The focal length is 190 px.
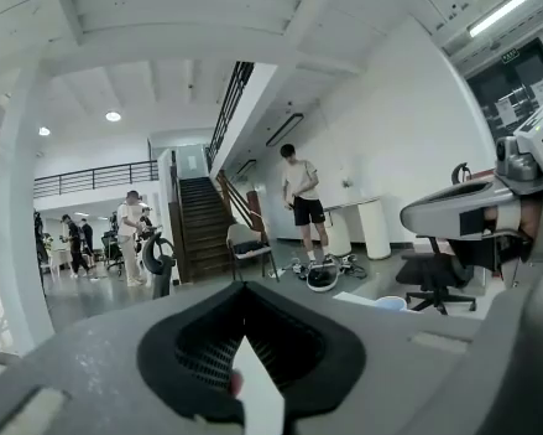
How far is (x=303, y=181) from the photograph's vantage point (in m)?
2.433

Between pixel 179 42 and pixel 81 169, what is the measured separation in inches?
207.65

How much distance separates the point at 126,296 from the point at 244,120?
328.6 centimetres

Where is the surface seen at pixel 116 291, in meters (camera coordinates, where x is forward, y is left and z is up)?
(2.352, 2.435, -1.319)

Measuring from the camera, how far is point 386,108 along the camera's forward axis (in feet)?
6.533

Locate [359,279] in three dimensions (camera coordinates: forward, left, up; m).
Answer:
(1.868, -0.904, -0.642)

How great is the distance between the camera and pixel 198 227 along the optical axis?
13.035 ft

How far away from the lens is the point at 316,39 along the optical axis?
152.5 cm

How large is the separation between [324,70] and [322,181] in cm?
188.5

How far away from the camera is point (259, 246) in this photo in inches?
92.25

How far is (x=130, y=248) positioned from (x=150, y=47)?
306.5cm

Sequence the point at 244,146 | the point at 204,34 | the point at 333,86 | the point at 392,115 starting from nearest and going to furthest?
the point at 204,34 < the point at 392,115 < the point at 333,86 < the point at 244,146

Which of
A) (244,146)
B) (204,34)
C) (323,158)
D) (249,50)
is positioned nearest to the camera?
(204,34)

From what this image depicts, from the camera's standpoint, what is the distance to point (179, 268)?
2.634 m

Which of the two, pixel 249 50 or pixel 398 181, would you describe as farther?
pixel 398 181

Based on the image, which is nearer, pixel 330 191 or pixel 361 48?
pixel 361 48

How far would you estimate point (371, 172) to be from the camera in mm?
2491

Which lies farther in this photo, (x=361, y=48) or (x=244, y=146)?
(x=244, y=146)

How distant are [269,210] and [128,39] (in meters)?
4.959

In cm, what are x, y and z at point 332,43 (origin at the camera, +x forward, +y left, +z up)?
(162.8, -81.0, 197.8)

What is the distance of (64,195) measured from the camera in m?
3.293

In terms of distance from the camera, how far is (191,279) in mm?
2756

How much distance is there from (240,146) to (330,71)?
2.256 m
